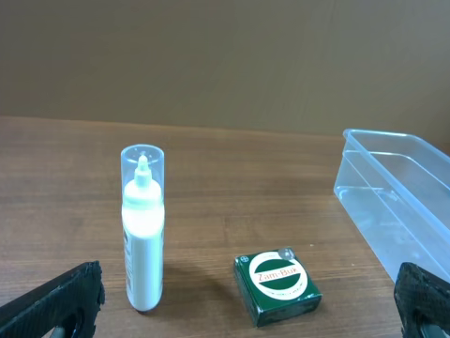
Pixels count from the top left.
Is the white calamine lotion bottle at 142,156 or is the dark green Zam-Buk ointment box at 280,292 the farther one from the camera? the dark green Zam-Buk ointment box
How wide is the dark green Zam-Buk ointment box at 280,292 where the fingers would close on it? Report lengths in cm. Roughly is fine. 6cm
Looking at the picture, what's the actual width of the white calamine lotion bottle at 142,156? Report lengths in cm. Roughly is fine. 3cm
